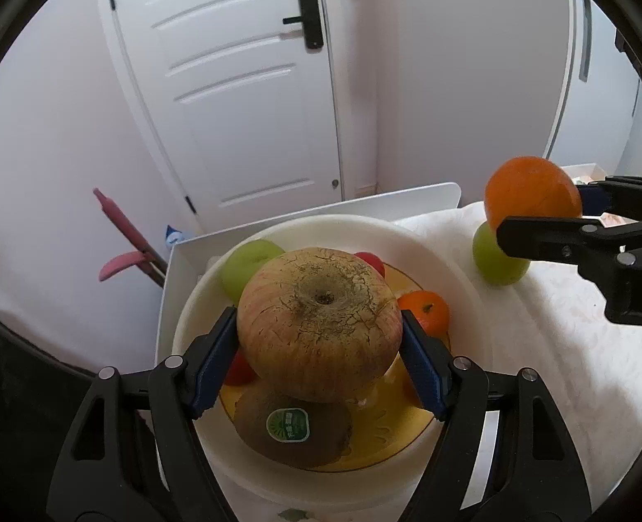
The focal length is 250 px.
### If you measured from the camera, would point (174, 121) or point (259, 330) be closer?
point (259, 330)

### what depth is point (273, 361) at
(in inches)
approx. 3.1 inches

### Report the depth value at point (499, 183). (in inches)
approx. 3.8 inches

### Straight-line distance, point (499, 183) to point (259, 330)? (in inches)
approx. 4.9 inches

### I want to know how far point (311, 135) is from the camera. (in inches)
approx. 38.9 inches

